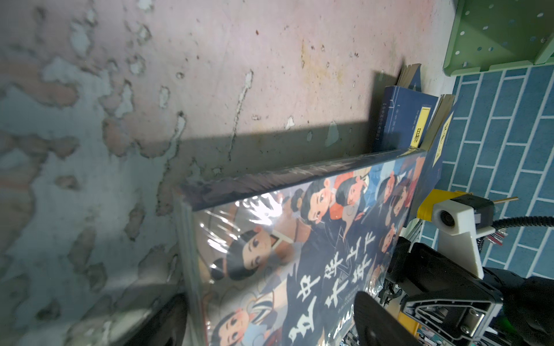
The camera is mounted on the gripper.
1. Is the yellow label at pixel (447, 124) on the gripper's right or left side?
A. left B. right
B.
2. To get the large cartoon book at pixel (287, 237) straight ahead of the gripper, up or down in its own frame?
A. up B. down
A.
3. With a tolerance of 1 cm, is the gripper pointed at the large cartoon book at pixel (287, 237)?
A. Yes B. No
B.
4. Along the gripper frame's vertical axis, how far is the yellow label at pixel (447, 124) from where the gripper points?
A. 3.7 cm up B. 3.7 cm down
A.
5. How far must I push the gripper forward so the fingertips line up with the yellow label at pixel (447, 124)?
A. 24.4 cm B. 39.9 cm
A.
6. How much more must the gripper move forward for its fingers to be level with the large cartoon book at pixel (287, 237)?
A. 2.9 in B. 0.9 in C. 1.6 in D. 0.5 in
D.
